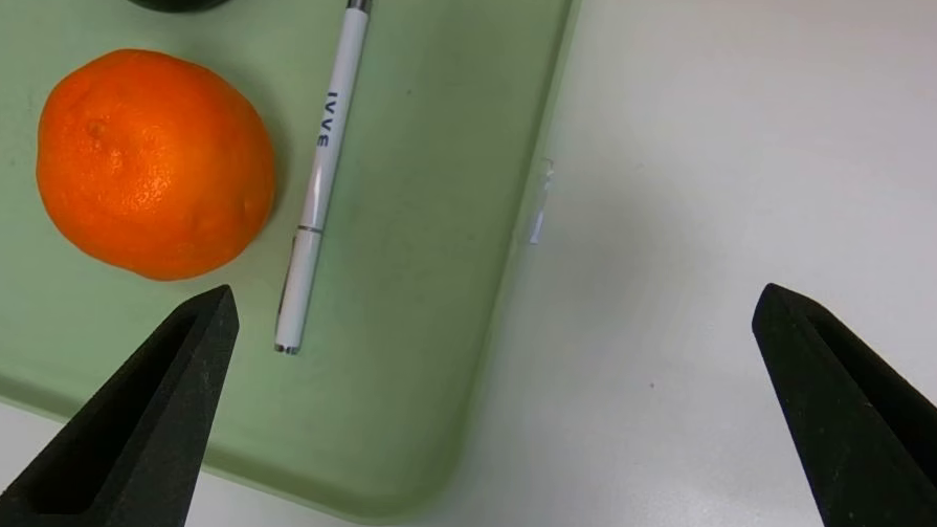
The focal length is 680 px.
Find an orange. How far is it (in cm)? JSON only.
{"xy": [157, 157], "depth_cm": 19.7}
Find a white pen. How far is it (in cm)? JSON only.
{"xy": [291, 314], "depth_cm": 25.4}
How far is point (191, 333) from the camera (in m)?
0.104
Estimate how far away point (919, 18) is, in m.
0.217
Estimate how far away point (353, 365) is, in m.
0.256
